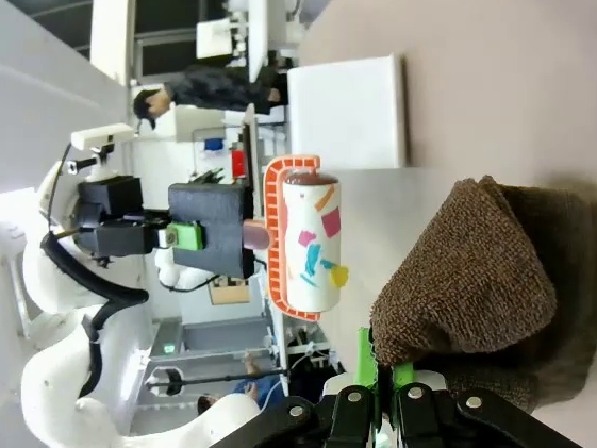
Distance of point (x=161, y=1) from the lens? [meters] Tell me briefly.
Looking through the camera, point (x=161, y=1) is about 5.366 meters away.

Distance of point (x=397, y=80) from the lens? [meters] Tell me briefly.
Looking through the camera, point (x=397, y=80) is about 0.323 meters away.

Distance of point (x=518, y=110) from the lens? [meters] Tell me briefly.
Looking through the camera, point (x=518, y=110) is about 0.193 meters away.

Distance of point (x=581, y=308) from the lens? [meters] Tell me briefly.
Looking through the camera, point (x=581, y=308) is about 0.133 meters away.

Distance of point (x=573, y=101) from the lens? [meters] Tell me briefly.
Looking through the camera, point (x=573, y=101) is about 0.151 meters away.

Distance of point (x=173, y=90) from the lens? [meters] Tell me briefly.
Looking through the camera, point (x=173, y=90) is about 2.191 meters away.

